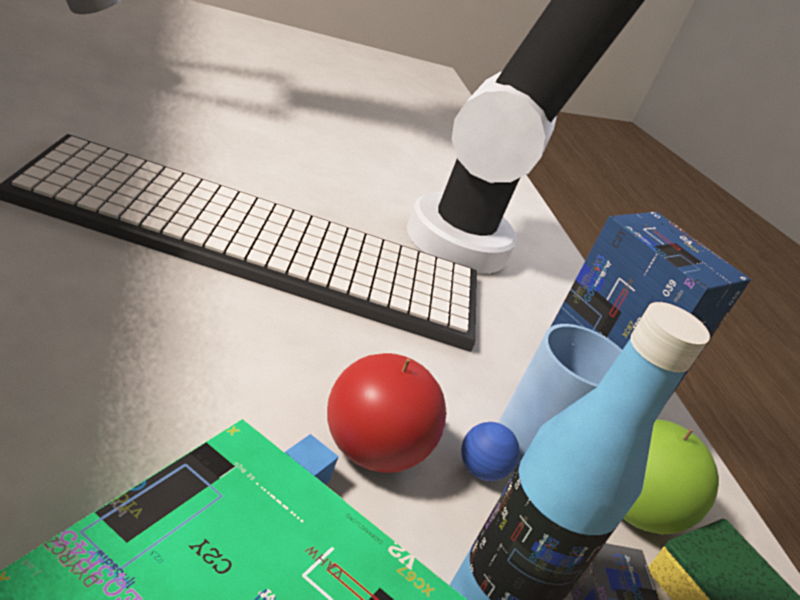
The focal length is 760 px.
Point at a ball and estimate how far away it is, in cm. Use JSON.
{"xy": [490, 451], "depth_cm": 53.6}
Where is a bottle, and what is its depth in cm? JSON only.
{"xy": [581, 470], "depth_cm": 37.1}
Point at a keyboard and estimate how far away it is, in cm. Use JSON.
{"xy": [249, 238], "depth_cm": 69.5}
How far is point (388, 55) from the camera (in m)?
1.350
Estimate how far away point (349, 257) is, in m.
0.723
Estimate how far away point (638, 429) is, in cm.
36.4
